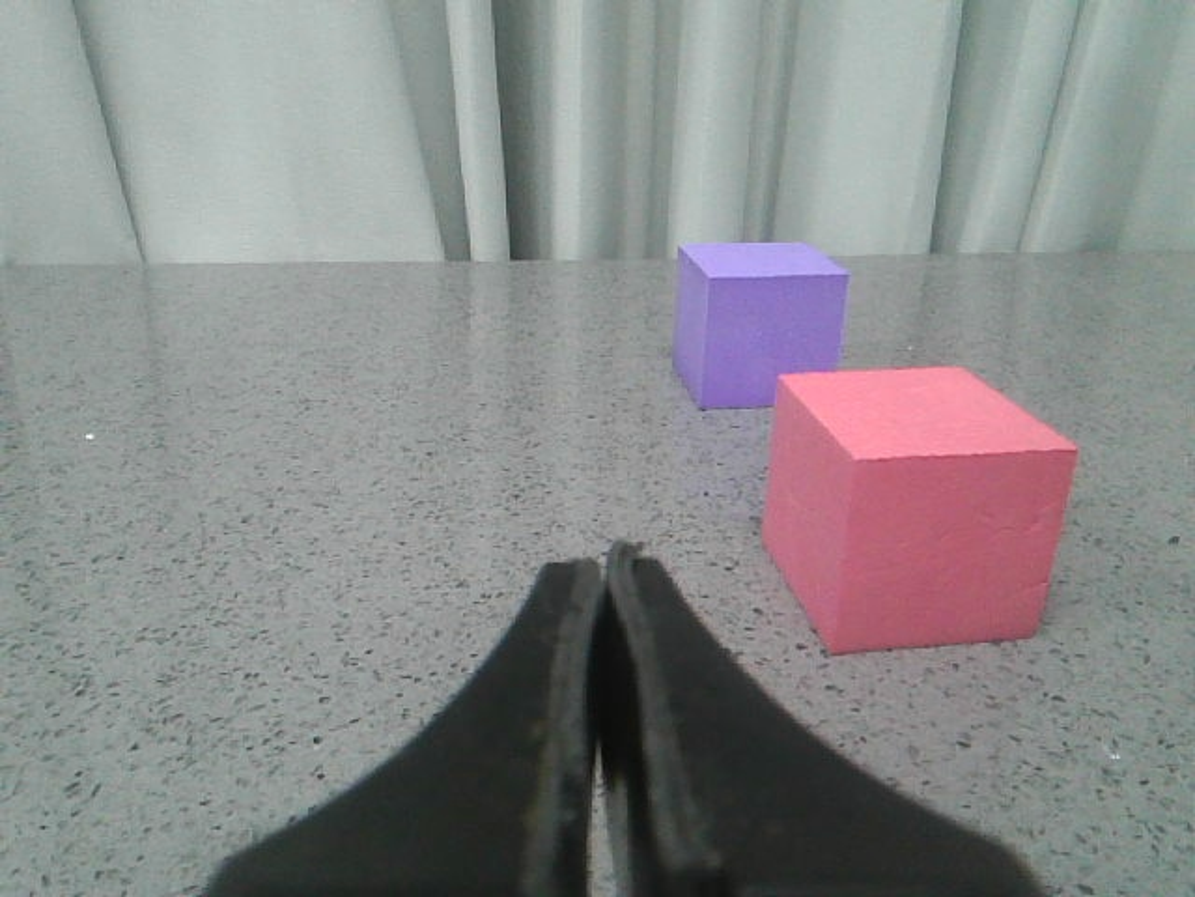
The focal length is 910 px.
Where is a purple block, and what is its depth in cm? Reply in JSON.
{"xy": [757, 324], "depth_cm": 38.6}
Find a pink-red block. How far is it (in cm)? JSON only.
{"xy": [915, 505], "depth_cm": 23.2}
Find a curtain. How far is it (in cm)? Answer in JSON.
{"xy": [561, 113], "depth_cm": 61.7}
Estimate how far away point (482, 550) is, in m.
0.29
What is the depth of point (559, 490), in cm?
33.0
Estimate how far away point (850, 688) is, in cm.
23.4
